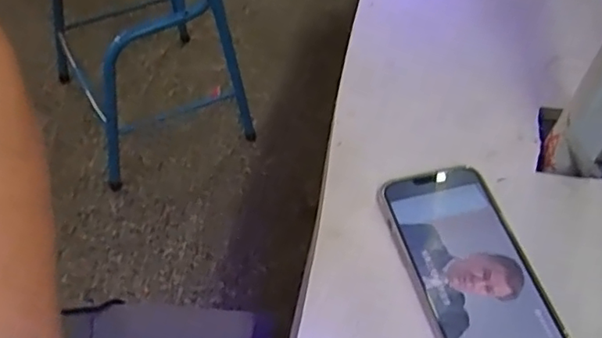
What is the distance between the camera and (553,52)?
538 mm

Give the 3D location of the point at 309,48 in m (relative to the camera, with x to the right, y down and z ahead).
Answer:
(0.026, -0.319, 1.576)

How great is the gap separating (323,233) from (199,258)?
2.778 feet

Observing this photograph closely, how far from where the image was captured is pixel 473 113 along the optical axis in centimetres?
49.8

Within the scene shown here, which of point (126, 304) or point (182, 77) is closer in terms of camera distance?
point (126, 304)

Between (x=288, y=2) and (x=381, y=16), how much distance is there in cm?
116.1

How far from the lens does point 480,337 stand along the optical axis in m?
0.358

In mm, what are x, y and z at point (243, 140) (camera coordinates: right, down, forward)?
(-135, -65, 1412)

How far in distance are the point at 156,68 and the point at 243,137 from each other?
33.8 cm

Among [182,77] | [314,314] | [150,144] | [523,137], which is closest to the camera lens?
[314,314]

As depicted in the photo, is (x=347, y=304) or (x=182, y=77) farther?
(x=182, y=77)

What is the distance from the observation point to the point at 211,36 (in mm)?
1548

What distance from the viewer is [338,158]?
0.452 meters

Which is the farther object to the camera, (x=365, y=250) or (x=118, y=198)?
(x=118, y=198)

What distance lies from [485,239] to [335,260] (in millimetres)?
106

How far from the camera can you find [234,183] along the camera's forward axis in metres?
1.334

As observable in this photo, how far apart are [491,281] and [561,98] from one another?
19.5cm

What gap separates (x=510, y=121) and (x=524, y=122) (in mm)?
12

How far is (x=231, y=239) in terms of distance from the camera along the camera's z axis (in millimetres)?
1243

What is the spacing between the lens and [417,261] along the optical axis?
390mm

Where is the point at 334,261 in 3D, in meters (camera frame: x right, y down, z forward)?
(0.023, 0.063, 0.395)

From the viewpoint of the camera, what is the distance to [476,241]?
15.79 inches

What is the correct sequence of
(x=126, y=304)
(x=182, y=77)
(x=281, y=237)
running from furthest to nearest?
(x=182, y=77)
(x=281, y=237)
(x=126, y=304)
